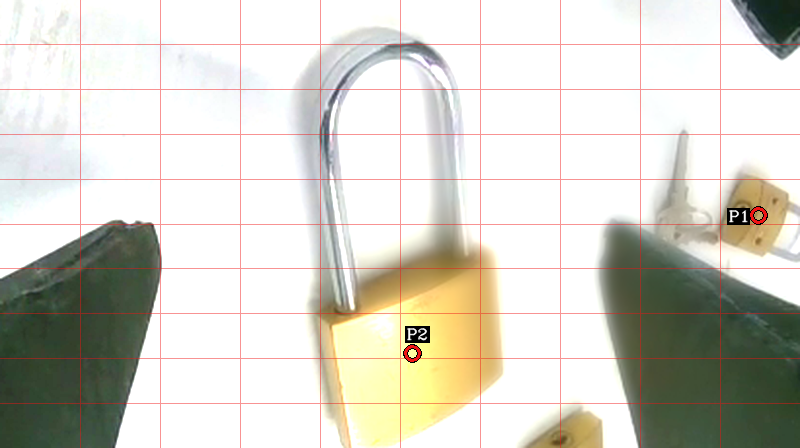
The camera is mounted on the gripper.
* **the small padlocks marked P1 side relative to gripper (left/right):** right
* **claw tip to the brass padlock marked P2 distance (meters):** 0.07
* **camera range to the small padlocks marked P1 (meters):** 0.31
